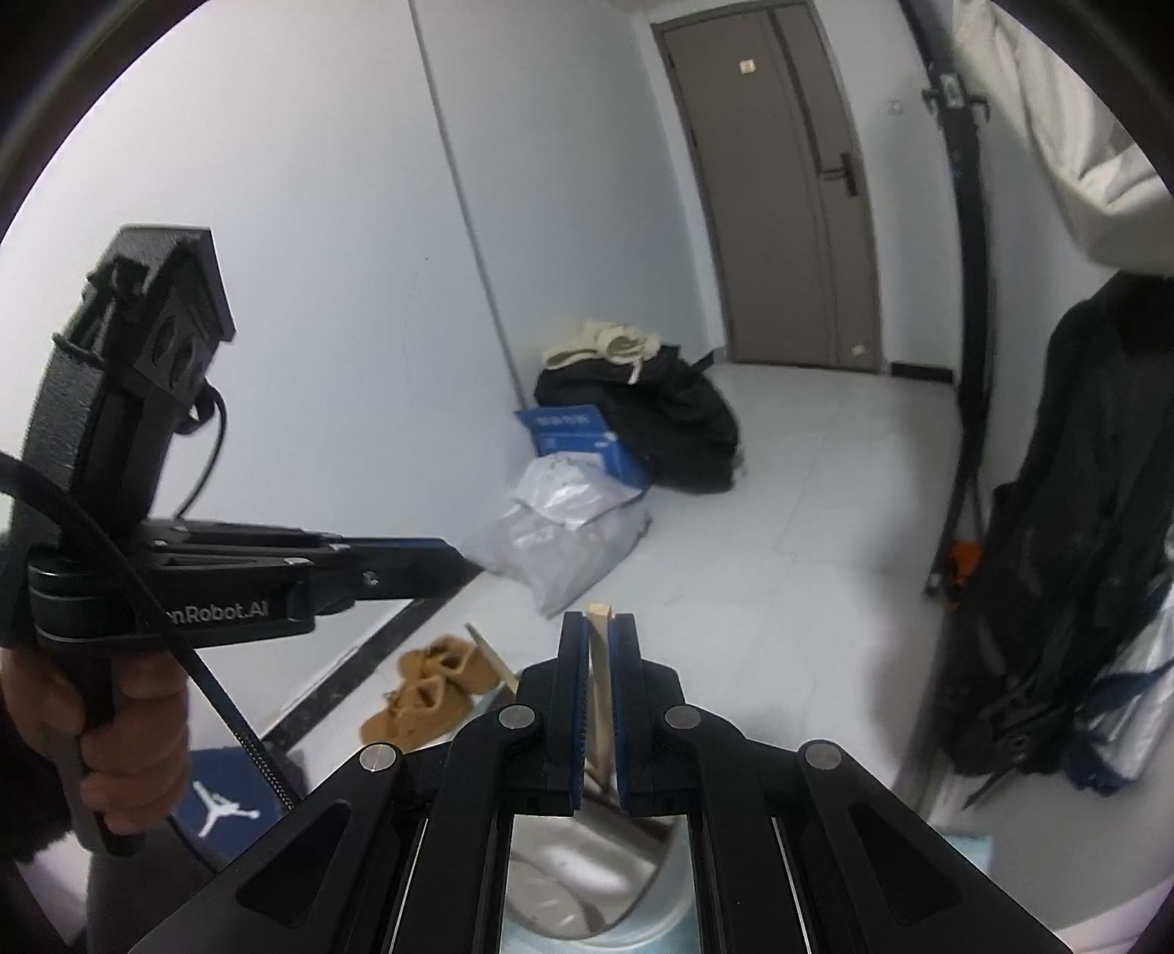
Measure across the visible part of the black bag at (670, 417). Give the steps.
Real size ≈ 51.8 cm
Opposite edges: (585, 360), (735, 462)
Size in pixels = √((735 − 585)² + (462 − 360)²) = 181 px
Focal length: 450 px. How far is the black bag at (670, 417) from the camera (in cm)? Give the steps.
Distance from the camera = focal length × real size ÷ size in pixels = 450 × 51.8 ÷ 181 = 128.8 cm
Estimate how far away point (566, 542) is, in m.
1.08
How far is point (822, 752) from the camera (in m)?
0.07
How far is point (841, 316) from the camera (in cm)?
184.0
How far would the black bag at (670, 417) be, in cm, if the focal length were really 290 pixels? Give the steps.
Distance from the camera = focal length × real size ÷ size in pixels = 290 × 51.8 ÷ 181 = 83.0 cm
